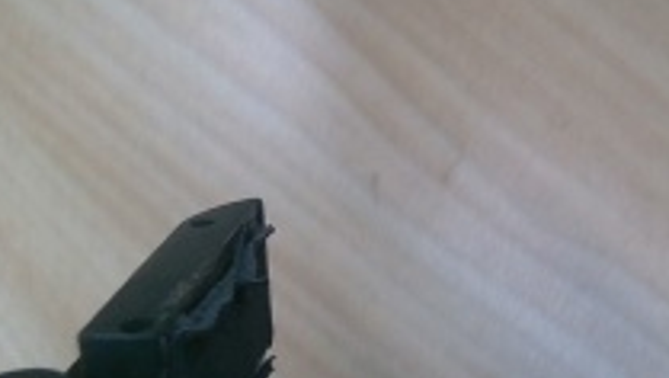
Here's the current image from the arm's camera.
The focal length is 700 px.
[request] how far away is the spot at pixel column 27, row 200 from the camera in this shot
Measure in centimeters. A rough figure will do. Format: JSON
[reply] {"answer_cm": 16}
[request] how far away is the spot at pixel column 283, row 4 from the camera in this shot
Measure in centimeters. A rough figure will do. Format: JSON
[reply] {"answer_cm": 19}
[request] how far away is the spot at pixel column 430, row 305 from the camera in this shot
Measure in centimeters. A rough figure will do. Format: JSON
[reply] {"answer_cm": 16}
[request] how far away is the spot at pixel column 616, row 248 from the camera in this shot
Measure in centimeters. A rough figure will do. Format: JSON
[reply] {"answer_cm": 16}
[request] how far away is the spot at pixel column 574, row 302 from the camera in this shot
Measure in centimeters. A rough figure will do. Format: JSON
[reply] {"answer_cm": 16}
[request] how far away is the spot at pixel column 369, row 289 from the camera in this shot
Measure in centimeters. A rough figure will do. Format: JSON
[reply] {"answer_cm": 16}
